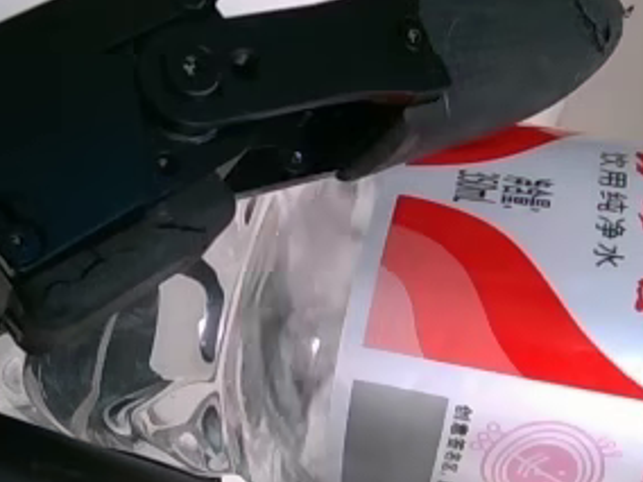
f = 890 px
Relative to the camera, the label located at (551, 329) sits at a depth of 9.9 centimetres.
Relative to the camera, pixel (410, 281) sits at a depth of 10.1 centimetres.
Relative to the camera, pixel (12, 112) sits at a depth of 7.7 centimetres.
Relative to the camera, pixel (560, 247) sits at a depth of 10.2 centimetres.
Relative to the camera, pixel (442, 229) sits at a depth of 10.3 centimetres.
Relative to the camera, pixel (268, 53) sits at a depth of 8.7 centimetres.
